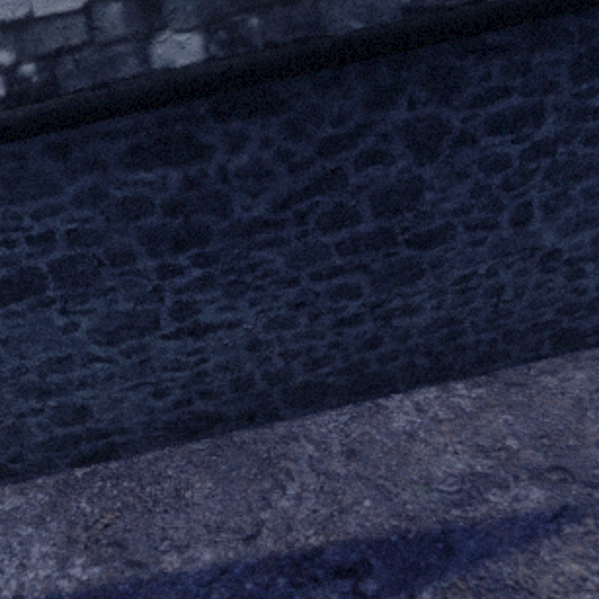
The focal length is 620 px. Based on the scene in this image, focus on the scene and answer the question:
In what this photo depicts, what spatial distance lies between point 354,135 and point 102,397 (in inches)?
113

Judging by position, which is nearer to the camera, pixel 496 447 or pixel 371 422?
pixel 496 447

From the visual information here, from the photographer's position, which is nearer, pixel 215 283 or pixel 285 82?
pixel 285 82

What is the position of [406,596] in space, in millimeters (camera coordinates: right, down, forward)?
(655, 1817, 3644)

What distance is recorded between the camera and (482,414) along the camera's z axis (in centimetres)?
496

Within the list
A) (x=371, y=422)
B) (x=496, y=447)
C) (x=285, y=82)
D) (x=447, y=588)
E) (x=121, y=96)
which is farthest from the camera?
(x=371, y=422)

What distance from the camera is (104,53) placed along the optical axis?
159 inches

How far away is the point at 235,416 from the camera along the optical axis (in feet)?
17.5

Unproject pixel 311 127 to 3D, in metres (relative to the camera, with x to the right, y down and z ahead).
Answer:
(0.08, -1.14, 4.36)

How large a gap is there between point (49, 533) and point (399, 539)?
8.90ft

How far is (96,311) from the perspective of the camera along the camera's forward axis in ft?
15.6

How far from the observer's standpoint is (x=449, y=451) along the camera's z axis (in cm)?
466

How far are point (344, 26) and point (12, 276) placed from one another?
112 inches

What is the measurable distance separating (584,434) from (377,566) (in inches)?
74.6

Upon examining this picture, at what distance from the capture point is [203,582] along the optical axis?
4.04 meters

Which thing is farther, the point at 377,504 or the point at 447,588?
the point at 377,504

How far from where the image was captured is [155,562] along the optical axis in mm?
4269

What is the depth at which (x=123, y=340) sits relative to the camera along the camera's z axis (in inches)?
193

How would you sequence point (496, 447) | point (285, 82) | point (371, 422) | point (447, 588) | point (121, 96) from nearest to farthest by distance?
point (447, 588), point (121, 96), point (285, 82), point (496, 447), point (371, 422)

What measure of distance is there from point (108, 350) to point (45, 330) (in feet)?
1.56

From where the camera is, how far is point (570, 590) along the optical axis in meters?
3.46

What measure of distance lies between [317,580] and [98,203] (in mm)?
2930

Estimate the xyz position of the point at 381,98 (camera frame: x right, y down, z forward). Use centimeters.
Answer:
(55, -133, 433)
